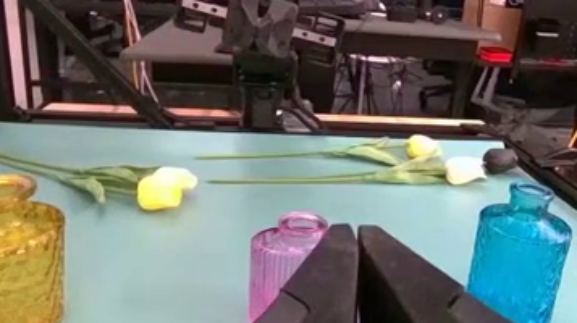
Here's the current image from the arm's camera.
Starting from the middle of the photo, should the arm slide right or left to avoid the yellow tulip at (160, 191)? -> Right.
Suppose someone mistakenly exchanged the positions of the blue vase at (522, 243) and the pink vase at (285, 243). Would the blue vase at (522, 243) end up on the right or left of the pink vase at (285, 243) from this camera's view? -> Left.
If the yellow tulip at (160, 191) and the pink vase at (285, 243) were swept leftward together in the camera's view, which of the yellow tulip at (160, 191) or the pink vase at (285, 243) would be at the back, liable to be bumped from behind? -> The pink vase.
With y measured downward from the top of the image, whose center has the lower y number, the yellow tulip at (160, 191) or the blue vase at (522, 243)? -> The yellow tulip.
